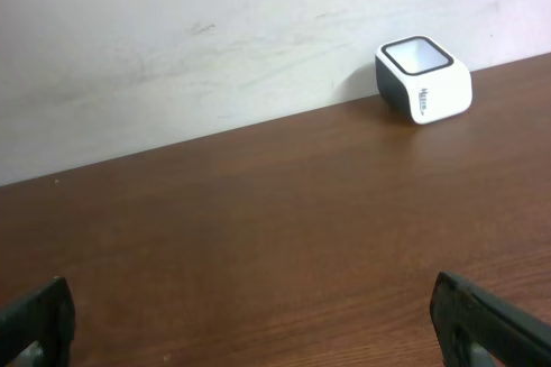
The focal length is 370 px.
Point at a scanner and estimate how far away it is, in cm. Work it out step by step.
Location: (423, 79)
Opposite edges: (378, 90), (467, 67)
Span in the image = √((467 - 378)² + (90 - 67)²) = 92 px
Actual span ≈ 12.6 cm
Distance from the camera = focal length · actual span / span in the image = 370 · 12.6 / 92 = 50.7 cm
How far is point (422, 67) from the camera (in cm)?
49.6
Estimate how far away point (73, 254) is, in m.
0.434
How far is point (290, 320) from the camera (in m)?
0.289
